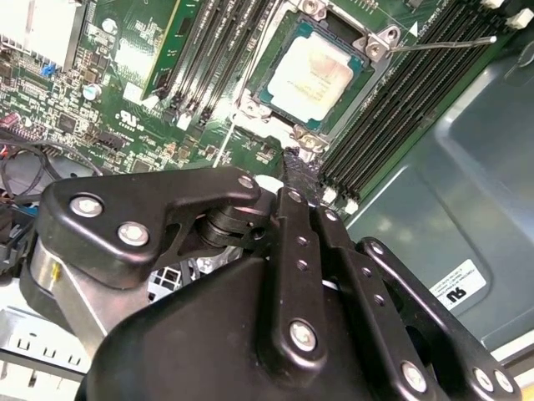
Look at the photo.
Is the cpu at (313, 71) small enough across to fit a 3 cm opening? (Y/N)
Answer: N
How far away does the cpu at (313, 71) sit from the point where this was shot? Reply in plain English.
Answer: Measured from the camera, the cpu at (313, 71) is 8.0 in away.
